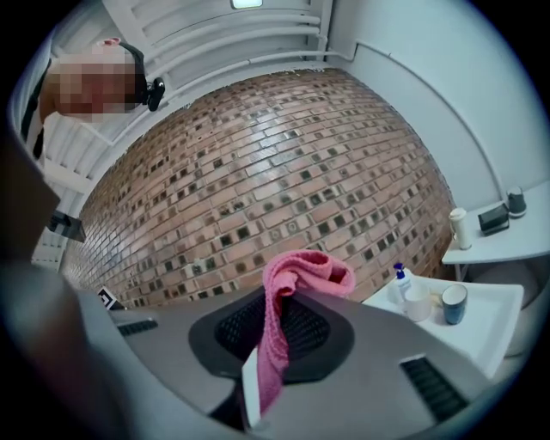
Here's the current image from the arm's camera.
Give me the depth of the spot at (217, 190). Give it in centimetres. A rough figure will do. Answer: Roughly 55 cm.
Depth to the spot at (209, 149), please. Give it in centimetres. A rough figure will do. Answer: Roughly 60 cm.
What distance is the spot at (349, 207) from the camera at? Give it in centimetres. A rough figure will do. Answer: Roughly 51 cm.
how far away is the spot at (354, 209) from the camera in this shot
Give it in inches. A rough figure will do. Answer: Roughly 20 in.
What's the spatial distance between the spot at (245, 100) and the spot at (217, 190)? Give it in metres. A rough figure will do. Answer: Roughly 0.67 m.
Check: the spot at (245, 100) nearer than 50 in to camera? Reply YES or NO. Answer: YES.
